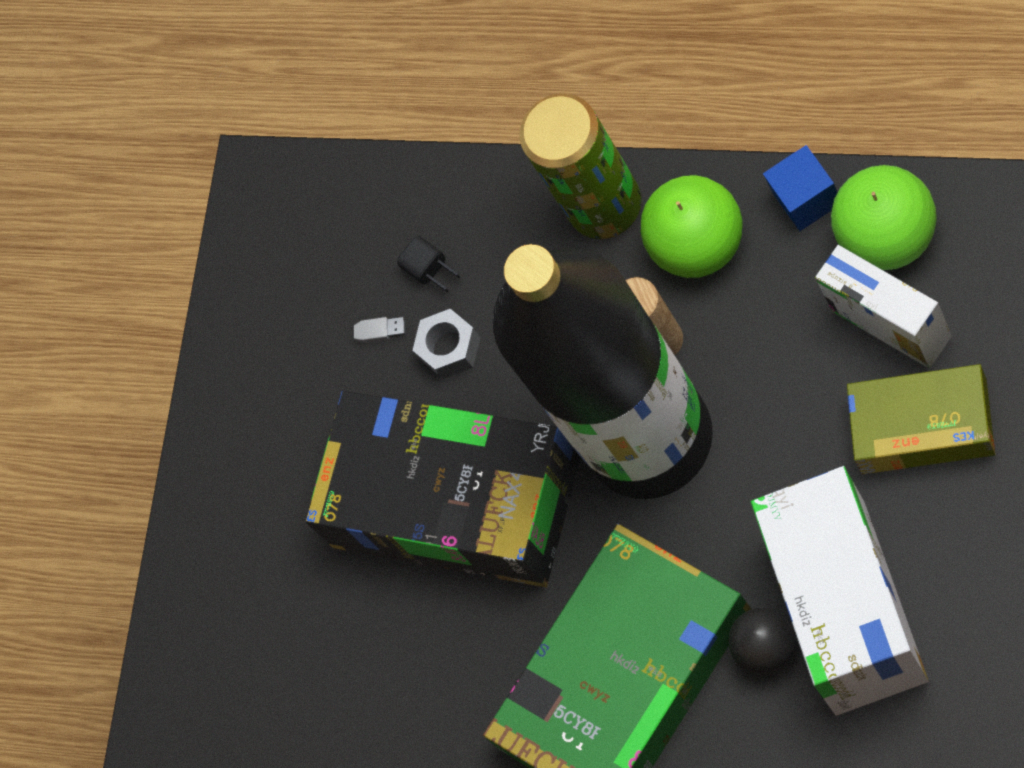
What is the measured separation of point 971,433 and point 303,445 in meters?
0.467

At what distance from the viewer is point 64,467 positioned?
3.143 meters

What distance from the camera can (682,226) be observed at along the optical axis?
7.347ft

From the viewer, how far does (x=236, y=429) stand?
2.346 m

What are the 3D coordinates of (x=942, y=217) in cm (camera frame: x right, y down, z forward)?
(28.8, -11.2, 225.9)

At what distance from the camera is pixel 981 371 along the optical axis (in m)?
2.184

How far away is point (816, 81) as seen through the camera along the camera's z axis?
3.071 metres

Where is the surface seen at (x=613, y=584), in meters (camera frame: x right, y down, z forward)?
(0.066, 0.130, 2.193)

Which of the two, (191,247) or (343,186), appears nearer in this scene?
(343,186)

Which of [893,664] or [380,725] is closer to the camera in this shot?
[893,664]

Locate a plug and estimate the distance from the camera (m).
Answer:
[379,329], 2.334 m

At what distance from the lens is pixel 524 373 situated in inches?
80.46

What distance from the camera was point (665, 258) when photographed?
225.3 cm

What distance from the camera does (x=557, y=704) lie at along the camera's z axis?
7.137 feet

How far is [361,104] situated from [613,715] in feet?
3.773

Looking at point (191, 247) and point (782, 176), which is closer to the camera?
point (782, 176)

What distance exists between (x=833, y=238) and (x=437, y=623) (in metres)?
0.372

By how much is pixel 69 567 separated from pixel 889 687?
3.815 feet
